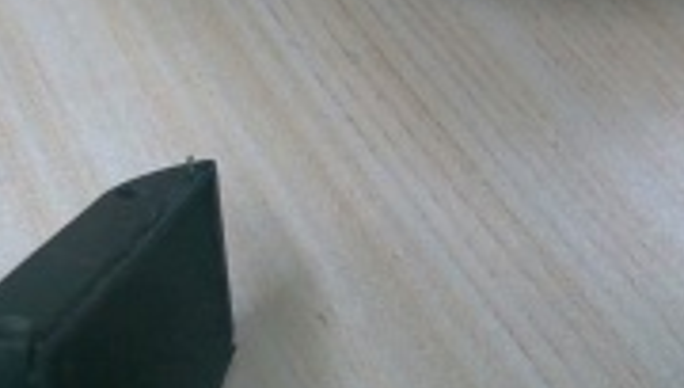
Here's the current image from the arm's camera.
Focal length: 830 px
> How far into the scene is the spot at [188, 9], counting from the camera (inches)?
I'd estimate 5.1 inches.
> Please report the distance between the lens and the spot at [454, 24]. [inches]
Approximately 4.7 inches.
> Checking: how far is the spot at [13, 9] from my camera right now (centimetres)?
The depth is 13.4 centimetres.
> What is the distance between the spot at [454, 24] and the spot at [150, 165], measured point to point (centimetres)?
~4.7 centimetres
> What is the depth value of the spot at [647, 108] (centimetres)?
It's about 10.9 centimetres away.
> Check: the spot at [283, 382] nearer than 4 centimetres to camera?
no
